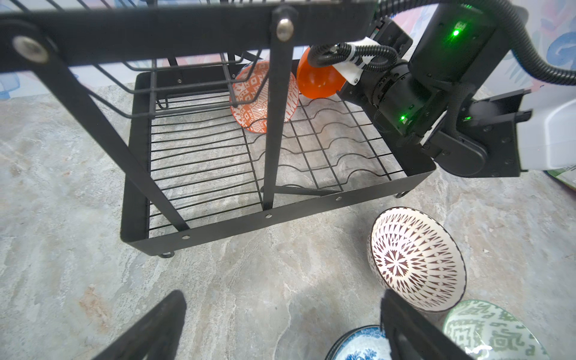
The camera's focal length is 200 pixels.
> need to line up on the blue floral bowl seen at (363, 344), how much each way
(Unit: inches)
right: 3.1 inches, down: 5.1 inches
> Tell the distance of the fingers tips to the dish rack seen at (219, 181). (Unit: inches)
approximately 10.2 inches
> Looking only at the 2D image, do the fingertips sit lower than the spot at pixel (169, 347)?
no
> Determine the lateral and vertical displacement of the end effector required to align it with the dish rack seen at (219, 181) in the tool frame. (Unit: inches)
left: 3.9 inches, down: 2.2 inches
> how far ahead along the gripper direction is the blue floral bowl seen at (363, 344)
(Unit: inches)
approximately 1.9 inches
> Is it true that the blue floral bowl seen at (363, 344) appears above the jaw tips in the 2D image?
no
